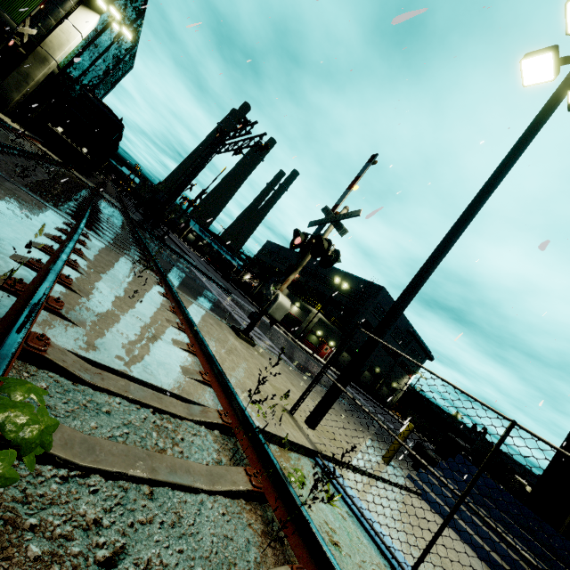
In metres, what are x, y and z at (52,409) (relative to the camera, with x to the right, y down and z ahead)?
(-1.41, 0.75, 1.73)

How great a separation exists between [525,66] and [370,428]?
39.5 feet

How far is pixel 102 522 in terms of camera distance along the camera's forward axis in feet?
4.51

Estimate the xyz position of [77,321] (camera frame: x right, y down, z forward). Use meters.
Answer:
(-1.94, 0.34, 2.66)

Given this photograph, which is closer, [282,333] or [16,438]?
[16,438]

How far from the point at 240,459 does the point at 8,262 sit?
2.93 m

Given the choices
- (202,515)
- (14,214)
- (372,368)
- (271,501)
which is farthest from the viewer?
(372,368)

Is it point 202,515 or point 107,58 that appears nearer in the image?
point 202,515

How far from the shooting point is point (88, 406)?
6.47ft

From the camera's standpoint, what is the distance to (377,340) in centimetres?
491

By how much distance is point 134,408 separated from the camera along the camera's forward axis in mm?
2285

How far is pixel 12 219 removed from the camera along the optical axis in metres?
3.79

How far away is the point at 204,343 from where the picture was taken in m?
4.29

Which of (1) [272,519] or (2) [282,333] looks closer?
(1) [272,519]

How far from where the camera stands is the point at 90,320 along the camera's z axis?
2910 millimetres

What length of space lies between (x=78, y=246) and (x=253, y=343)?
501 cm

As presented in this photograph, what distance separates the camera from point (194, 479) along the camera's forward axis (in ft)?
6.54

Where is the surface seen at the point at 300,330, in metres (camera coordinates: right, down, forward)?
(2.15, 6.32, 39.28)

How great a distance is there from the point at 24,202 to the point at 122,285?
227 centimetres

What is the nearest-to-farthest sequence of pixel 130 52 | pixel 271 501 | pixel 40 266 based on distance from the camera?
1. pixel 271 501
2. pixel 40 266
3. pixel 130 52

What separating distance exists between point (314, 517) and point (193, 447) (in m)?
1.61

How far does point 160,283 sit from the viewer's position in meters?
6.79

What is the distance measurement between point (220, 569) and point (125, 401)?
4.32 feet
